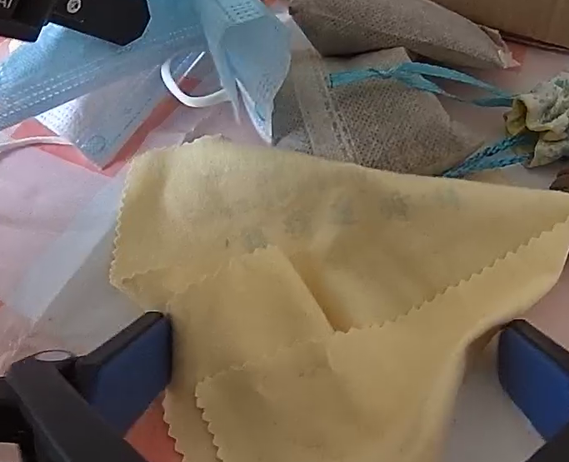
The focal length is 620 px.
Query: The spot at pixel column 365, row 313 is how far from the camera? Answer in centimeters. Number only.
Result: 14.9
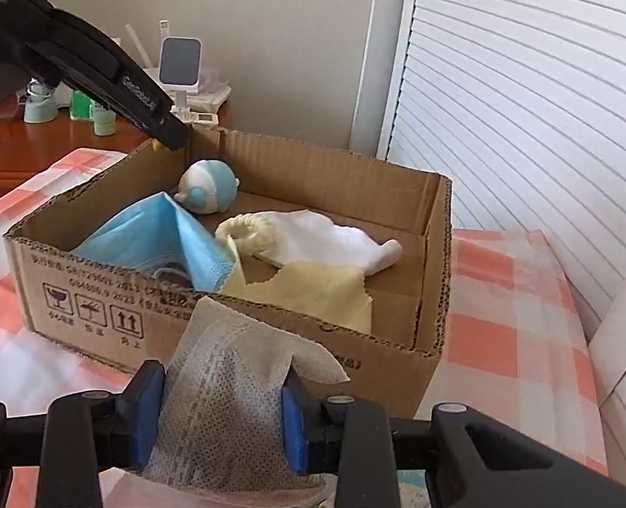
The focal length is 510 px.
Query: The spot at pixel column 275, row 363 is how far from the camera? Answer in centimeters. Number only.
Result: 14.3
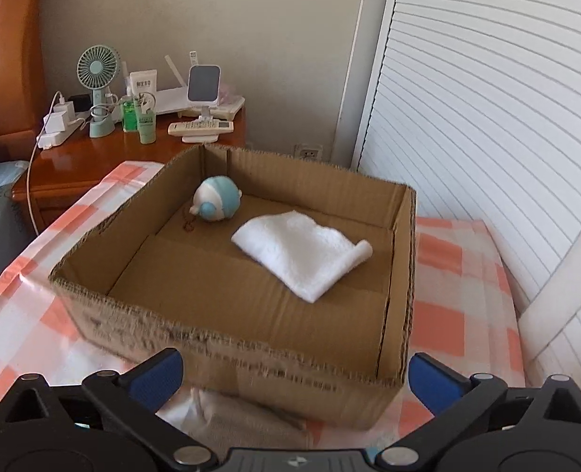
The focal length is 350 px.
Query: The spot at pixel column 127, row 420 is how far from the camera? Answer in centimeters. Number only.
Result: 6.7
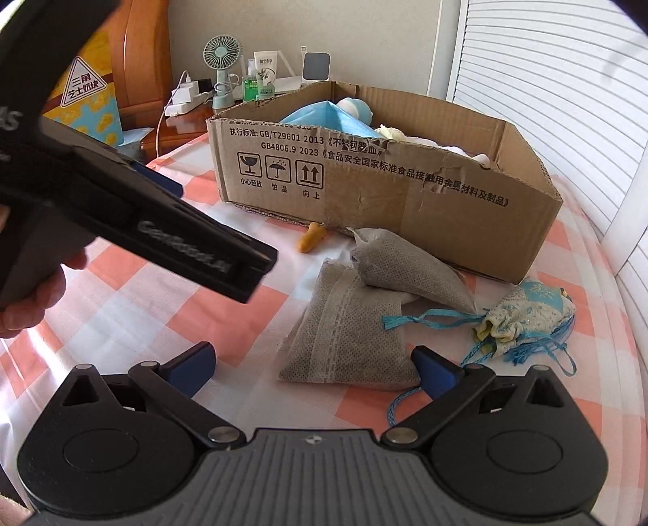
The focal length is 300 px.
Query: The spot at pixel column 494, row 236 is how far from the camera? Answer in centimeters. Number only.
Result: 16.4
